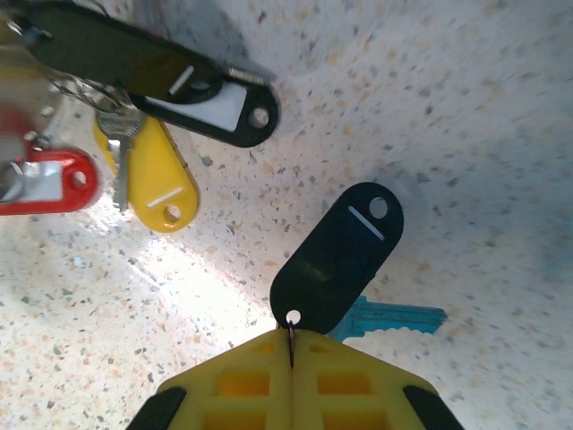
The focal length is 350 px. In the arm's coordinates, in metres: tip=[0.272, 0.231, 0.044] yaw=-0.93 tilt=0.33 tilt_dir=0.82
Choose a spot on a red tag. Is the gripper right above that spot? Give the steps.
Red tag: at (49, 179)
Spot straight below the gripper: (297, 304)
Error right in the picture ≈ -0.085 m
Error up in the picture ≈ 0.045 m
Picture right, in the arm's axes = (cos(yaw), sin(yaw)) = (cos(-0.93), sin(-0.93)) = (0.598, -0.802)
Picture up, in the arm's axes = (-sin(yaw), cos(yaw)) = (0.802, 0.598)
Move = error right × picture right + error up × picture up = -0.085 × (0.598, -0.802) + 0.045 × (0.802, 0.598) = (-0.015, 0.095) m
Target = tip + move = (0.272, 0.231) + (-0.015, 0.095) = (0.257, 0.326) m
Distance to move = √((-0.015)² + 0.095²) = 0.096 m
Lined up (within 0.02 m)? 0.096 ≥ 0.02, so no
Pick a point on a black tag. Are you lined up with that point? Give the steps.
Black tag: at (339, 255)
Spot straight below the gripper: (297, 304)
Error right in the picture ≈ 0.013 m
Error up in the picture ≈ 0.023 m
Picture right, in the arm's axes = (cos(yaw), sin(yaw)) = (cos(-0.93), sin(-0.93)) = (0.598, -0.802)
Picture up, in the arm's axes = (-sin(yaw), cos(yaw)) = (0.802, 0.598)
Move = error right × picture right + error up × picture up = 0.013 × (0.598, -0.802) + 0.023 × (0.802, 0.598) = (0.026, 0.003) m
Target = tip + move = (0.272, 0.231) + (0.026, 0.003) = (0.298, 0.234) m
Distance to move = √(0.026² + 0.003²) = 0.026 m
Lined up (within 0.02 m)? 0.026 ≥ 0.02, so no
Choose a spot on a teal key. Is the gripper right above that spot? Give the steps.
Teal key: at (394, 317)
Spot straight below the gripper: (297, 304)
Error right in the picture ≈ 0.032 m
Error up in the picture ≈ -0.002 m
Picture right, in the arm's axes = (cos(yaw), sin(yaw)) = (cos(-0.93), sin(-0.93)) = (0.598, -0.802)
Picture up, in the arm's axes = (-sin(yaw), cos(yaw)) = (0.802, 0.598)
Move = error right × picture right + error up × picture up = 0.032 × (0.598, -0.802) + (-0.002) × (0.802, 0.598) = (0.018, -0.027) m
Target = tip + move = (0.272, 0.231) + (0.018, -0.027) = (0.290, 0.204) m
Distance to move = √(0.018² + (-0.027)²) = 0.032 m
Lined up (within 0.02 m)? 0.032 ≥ 0.02, so no
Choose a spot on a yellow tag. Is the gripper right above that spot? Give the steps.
Yellow tag: at (163, 184)
Spot straight below the gripper: (297, 304)
Error right in the picture ≈ -0.045 m
Error up in the picture ≈ 0.043 m
Picture right, in the arm's axes = (cos(yaw), sin(yaw)) = (cos(-0.93), sin(-0.93)) = (0.598, -0.802)
Picture up, in the arm's axes = (-sin(yaw), cos(yaw)) = (0.802, 0.598)
Move = error right × picture right + error up × picture up = -0.045 × (0.598, -0.802) + 0.043 × (0.802, 0.598) = (0.008, 0.062) m
Target = tip + move = (0.272, 0.231) + (0.008, 0.062) = (0.280, 0.293) m
Distance to move = √(0.008² + 0.062²) = 0.063 m
Lined up (within 0.02 m)? 0.063 ≥ 0.02, so no
